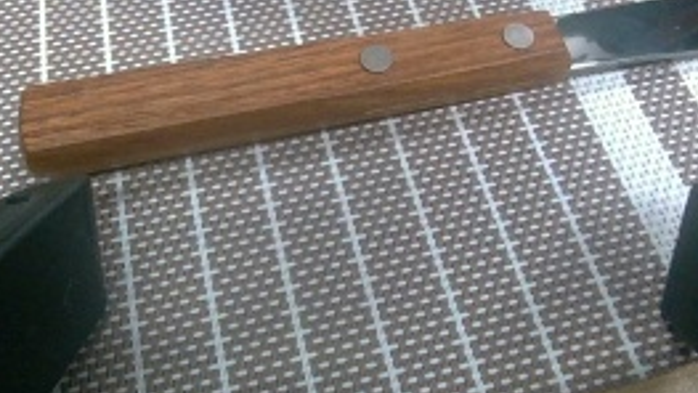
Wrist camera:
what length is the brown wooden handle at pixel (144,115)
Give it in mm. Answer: Probably 97 mm.
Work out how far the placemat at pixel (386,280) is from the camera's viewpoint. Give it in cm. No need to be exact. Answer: Somewhere near 10 cm.
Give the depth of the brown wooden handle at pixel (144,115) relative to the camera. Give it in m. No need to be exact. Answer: It's 0.10 m away.
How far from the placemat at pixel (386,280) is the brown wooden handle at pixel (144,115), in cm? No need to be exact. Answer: ~5 cm
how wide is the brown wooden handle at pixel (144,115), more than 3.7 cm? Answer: no
